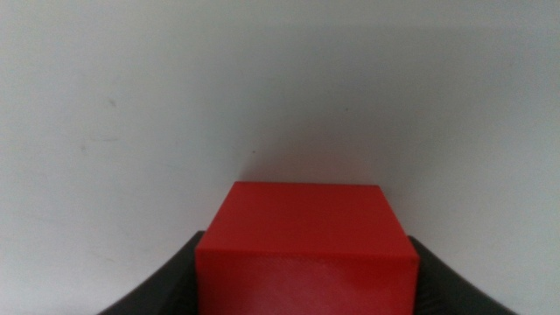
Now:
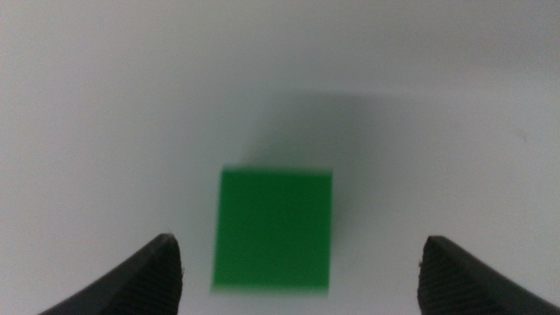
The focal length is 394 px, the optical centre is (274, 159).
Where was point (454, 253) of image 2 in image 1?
on the gripper
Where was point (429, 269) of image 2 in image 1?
on the gripper
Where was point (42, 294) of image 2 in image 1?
out of view
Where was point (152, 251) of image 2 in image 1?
on the gripper
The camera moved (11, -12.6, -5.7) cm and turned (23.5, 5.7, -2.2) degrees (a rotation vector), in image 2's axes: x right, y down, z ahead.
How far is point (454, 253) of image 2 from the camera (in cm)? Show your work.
Match in image 1: it moves with the camera, so can't triangulate
Depth ≈ 10.2 cm
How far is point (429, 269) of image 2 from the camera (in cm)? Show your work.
Match in image 1: it moves with the camera, so can't triangulate
Depth ≈ 11.1 cm
